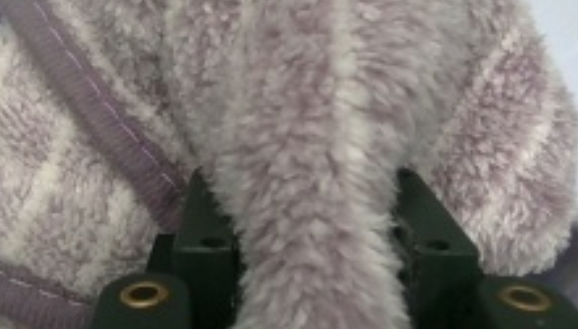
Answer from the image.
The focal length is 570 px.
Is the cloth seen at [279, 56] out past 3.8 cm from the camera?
Yes.
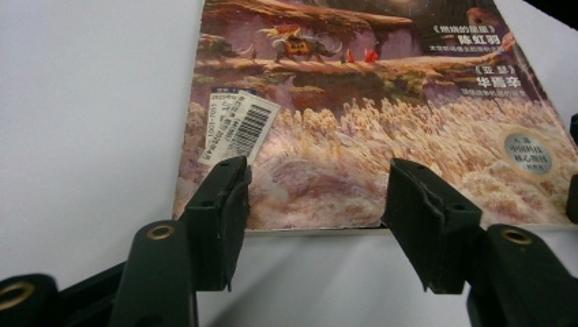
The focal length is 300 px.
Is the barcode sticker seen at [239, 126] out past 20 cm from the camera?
No.
